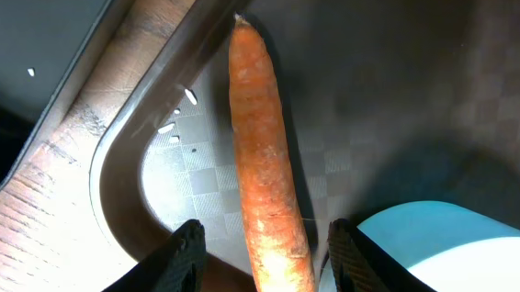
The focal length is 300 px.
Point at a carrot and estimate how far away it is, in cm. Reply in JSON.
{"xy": [278, 252], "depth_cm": 12.1}
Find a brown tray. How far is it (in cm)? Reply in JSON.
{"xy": [413, 80], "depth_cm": 13.3}
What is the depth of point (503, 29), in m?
0.131
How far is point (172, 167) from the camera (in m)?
0.131
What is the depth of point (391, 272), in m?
0.061
